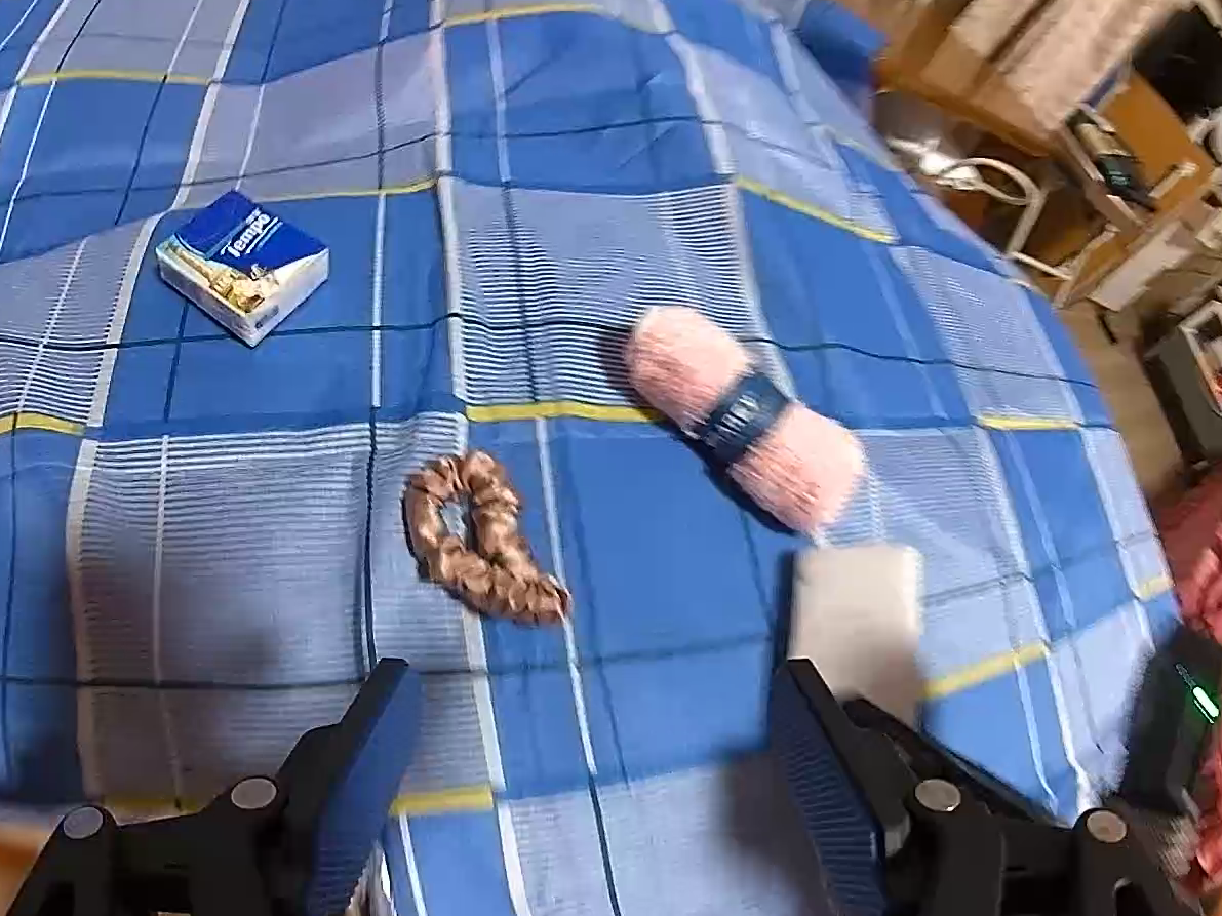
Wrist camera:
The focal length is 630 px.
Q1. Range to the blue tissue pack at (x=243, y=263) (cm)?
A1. Around 23.2 cm.

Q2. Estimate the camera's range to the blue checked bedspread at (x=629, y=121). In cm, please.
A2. Around 34.5 cm.

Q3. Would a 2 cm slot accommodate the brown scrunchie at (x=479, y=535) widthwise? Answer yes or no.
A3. No.

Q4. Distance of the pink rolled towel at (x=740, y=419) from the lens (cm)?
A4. Around 26.8 cm.

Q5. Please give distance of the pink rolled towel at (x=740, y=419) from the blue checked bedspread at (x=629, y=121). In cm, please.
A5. Around 21.9 cm.

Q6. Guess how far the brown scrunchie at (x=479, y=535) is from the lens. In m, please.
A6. Around 0.237 m.

